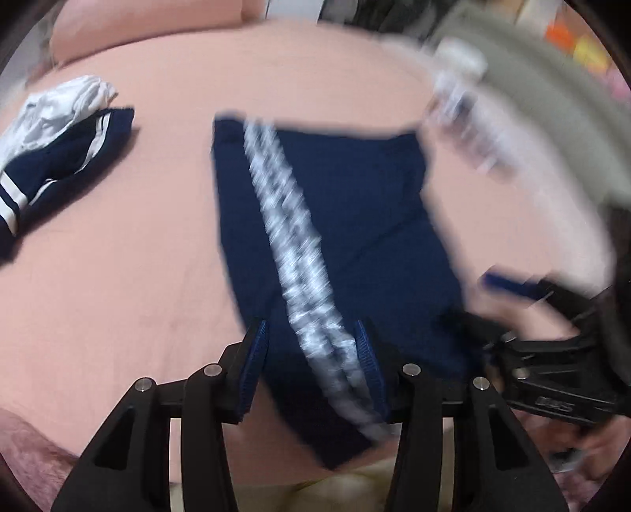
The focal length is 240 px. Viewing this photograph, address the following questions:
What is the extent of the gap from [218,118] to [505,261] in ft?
1.152

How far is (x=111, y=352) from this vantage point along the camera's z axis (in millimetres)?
98

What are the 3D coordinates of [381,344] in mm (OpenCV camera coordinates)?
(29, 33, 90)

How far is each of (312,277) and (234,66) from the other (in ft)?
1.252

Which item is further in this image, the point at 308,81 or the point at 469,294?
the point at 308,81

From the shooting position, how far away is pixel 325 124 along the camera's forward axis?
9.46 inches

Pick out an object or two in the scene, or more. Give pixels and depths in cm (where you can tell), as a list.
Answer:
- crumpled navy-and-white garment (58, 157)
- shorts (336, 220): 16.4 cm

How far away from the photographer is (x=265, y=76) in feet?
0.911

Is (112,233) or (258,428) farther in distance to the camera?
(112,233)

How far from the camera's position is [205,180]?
166mm

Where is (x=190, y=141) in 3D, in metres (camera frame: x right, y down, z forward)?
(-0.110, -0.111, 0.183)

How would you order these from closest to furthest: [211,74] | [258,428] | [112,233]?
[258,428], [112,233], [211,74]

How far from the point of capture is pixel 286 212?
158 mm

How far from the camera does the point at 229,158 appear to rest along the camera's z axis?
0.169 m

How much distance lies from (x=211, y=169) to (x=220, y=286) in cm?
10.0

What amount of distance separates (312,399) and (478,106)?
1.441 feet

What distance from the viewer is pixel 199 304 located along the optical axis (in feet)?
0.413

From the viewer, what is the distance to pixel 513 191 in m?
0.325
